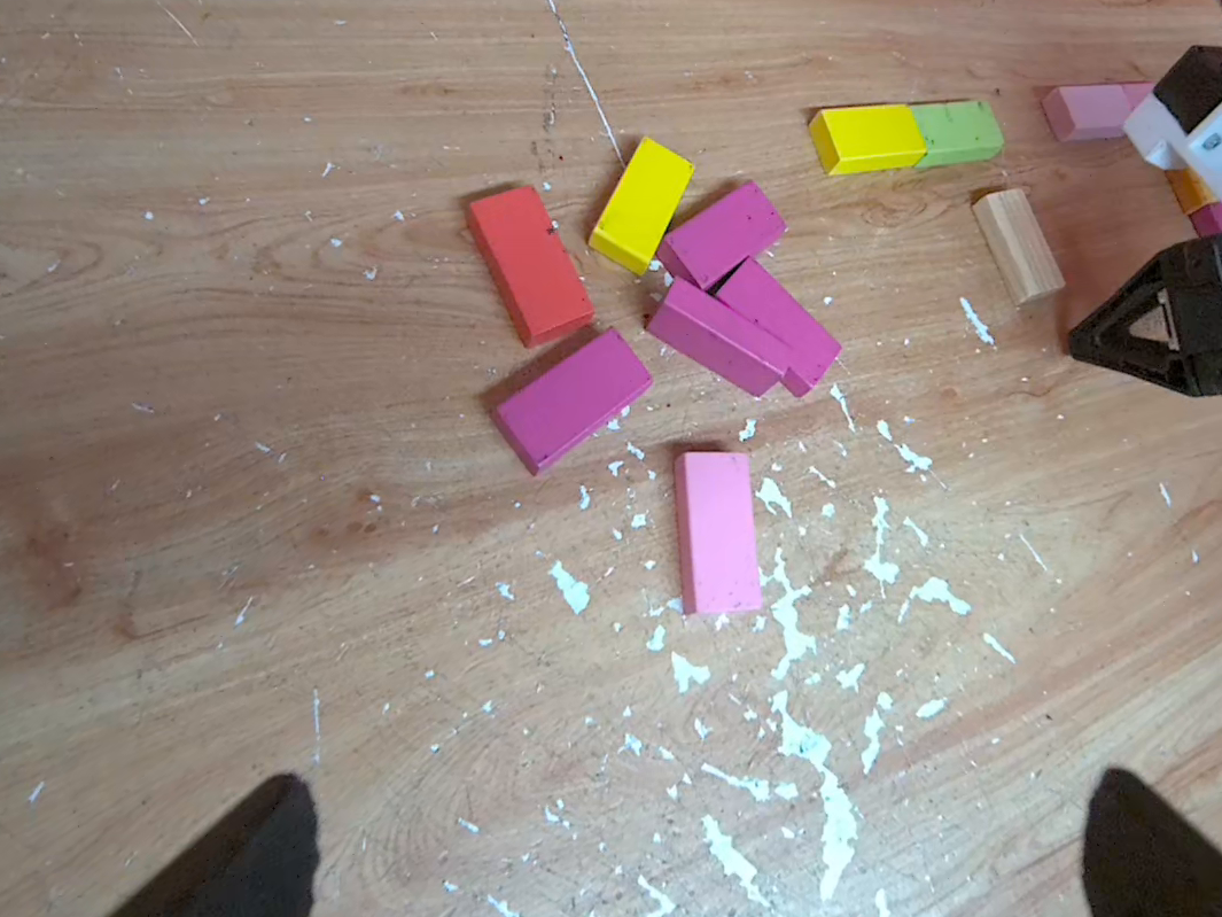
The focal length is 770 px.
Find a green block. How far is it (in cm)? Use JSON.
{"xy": [958, 127], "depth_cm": 43.8}
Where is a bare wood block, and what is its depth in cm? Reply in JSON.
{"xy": [1004, 209], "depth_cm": 43.7}
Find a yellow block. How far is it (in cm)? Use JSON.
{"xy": [653, 185], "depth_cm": 35.3}
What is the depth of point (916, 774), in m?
0.319
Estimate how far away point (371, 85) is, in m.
0.335
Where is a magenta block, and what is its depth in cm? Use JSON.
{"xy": [553, 414], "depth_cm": 30.0}
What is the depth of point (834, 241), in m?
0.398
